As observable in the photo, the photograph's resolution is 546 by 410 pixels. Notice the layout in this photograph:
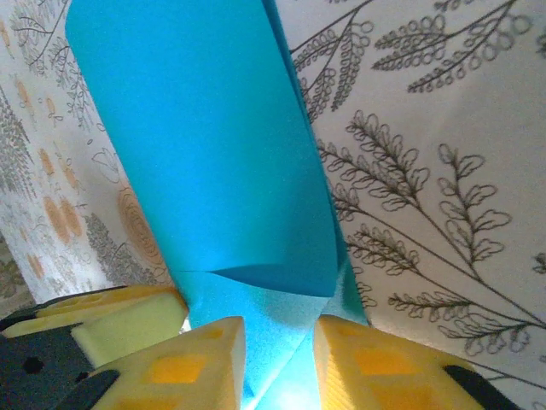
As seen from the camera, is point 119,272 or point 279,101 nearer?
point 279,101

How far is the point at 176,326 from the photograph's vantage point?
0.14m

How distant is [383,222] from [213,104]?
0.06 metres

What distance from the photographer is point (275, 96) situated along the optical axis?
7.8cm

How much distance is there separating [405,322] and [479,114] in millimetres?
48

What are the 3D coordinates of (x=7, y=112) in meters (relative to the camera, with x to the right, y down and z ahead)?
(-0.196, -0.067, 0.240)

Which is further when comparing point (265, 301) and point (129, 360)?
point (265, 301)

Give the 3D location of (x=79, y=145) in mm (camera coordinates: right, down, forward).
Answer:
(-101, -30, 171)

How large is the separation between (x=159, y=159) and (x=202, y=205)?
0.081ft

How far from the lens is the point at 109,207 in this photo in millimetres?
173

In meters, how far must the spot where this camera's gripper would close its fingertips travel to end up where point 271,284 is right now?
0.01

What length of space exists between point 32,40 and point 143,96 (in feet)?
0.33

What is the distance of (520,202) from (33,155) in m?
0.28

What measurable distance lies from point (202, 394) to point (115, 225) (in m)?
0.14

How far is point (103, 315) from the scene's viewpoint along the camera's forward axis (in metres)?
0.12

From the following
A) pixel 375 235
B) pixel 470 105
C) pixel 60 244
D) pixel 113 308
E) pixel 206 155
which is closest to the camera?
pixel 470 105

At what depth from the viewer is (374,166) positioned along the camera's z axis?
0.07 meters

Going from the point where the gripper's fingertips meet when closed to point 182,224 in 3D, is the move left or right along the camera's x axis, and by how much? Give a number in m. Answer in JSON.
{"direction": "left", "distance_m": 0.037}

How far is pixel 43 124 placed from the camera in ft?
0.64

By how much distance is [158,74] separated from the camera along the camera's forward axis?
103 millimetres

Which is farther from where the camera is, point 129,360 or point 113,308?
point 113,308

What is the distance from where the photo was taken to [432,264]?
68 mm

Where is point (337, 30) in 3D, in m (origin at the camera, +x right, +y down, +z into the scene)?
(0.012, -0.033, 0.064)

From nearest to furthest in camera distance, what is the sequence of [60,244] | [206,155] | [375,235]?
[375,235] → [206,155] → [60,244]

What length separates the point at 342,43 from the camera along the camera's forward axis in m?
0.06

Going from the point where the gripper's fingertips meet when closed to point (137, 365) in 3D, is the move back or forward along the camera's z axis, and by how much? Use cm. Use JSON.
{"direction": "back", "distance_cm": 2.8}

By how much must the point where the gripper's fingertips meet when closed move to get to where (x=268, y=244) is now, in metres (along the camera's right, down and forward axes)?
(-0.003, -0.024, 0.005)
